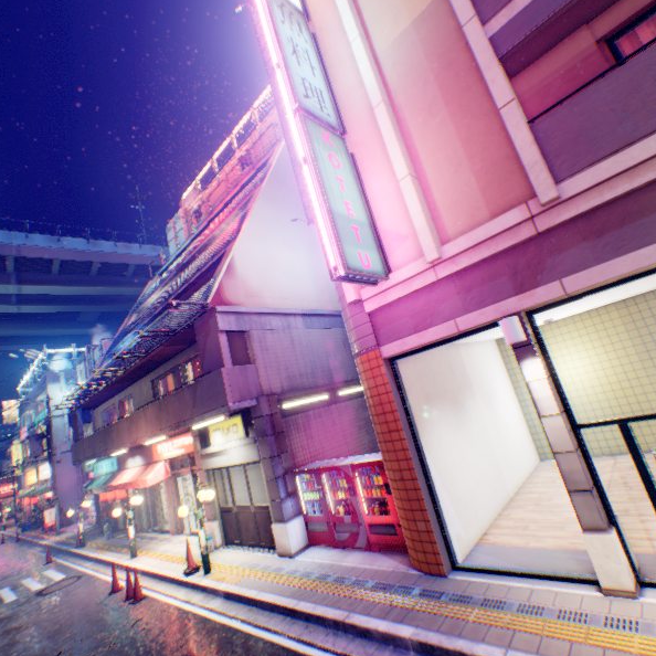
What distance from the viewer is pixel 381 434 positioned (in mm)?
7649

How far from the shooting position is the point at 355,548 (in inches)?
357

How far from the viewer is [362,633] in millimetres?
5921

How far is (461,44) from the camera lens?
6345 millimetres

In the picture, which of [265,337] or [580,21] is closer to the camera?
[580,21]

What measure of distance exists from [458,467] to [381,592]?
3131mm

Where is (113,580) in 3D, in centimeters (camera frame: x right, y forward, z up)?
(-684, 1137, -803)

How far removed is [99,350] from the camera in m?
26.8

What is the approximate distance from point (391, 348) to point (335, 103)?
5909mm

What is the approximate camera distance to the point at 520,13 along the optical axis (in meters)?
5.54

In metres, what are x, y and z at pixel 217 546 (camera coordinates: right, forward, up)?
(-3.77, 12.12, -7.41)

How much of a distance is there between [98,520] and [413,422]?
86.4ft

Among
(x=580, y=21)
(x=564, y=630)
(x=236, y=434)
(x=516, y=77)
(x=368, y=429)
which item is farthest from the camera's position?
(x=368, y=429)

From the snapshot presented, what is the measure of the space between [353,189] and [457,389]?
5974 millimetres

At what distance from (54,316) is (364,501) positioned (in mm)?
58475

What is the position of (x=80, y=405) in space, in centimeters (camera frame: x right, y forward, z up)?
(-1404, 2013, -440)

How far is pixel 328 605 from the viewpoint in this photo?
22.2 feet

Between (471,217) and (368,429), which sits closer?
(471,217)

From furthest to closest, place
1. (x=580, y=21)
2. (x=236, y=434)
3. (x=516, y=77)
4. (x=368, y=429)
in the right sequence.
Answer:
(x=368, y=429) → (x=236, y=434) → (x=516, y=77) → (x=580, y=21)

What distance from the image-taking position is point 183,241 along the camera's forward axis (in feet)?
84.0

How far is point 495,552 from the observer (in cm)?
704

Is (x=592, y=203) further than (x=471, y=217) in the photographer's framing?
No

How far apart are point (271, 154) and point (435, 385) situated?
50.1ft
